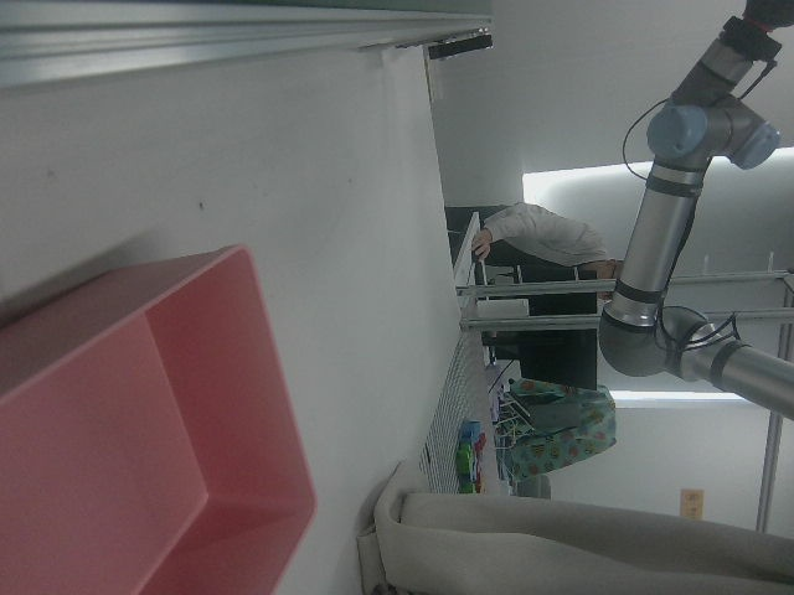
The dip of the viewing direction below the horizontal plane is 18 deg.
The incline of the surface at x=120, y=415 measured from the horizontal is 0 deg.
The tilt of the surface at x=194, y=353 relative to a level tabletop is 89 deg.
